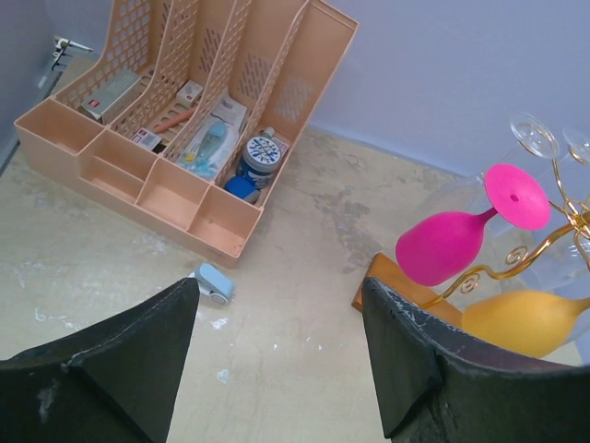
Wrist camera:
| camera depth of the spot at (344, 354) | 0.55 metres |
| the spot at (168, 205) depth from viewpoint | 0.53 metres |
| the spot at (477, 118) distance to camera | 0.81 metres |
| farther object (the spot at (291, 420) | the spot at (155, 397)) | The spot at (291, 420) |
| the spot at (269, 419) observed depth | 0.47 metres |
